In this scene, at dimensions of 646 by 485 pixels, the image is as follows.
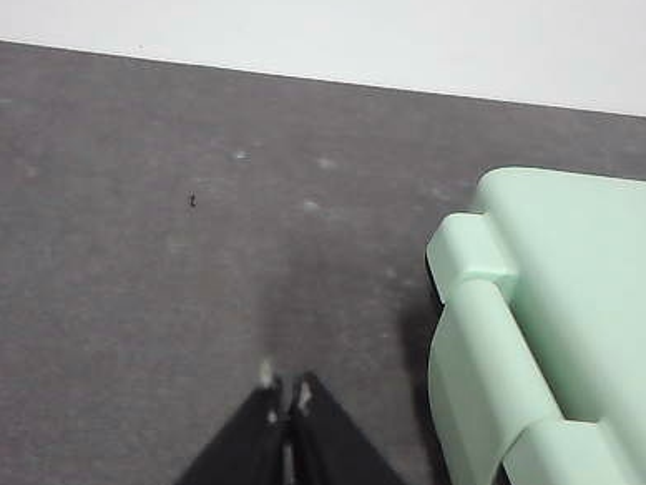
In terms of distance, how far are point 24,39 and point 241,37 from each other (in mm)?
198

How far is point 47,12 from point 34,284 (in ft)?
1.275

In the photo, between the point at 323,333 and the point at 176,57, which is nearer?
the point at 323,333

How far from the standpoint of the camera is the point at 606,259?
0.963 feet

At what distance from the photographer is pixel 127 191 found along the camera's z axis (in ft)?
1.526

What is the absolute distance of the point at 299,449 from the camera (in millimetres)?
111

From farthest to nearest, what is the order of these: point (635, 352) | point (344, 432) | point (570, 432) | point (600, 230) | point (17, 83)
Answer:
point (17, 83), point (600, 230), point (635, 352), point (570, 432), point (344, 432)

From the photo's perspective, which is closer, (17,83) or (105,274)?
(105,274)

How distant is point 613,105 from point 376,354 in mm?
511

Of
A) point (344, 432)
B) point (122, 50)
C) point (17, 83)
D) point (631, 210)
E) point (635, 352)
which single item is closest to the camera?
point (344, 432)

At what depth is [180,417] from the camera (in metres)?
0.309

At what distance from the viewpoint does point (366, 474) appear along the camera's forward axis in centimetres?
9.7

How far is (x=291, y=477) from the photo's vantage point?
13.9 cm

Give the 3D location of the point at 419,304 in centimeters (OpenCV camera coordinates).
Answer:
(5.2, 3.3, 40.9)

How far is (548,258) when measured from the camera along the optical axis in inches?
11.47

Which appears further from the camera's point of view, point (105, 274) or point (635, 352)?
point (105, 274)

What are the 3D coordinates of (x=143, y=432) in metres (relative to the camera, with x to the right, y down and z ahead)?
(-0.071, 0.075, 0.299)

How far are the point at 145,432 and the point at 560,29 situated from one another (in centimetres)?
57.8

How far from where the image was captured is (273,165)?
1.750 feet

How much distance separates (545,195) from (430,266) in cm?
6.2

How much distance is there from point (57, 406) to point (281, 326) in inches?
4.46

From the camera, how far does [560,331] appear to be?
0.259 meters

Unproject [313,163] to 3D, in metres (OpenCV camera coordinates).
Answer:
(-0.007, -0.058, 0.547)
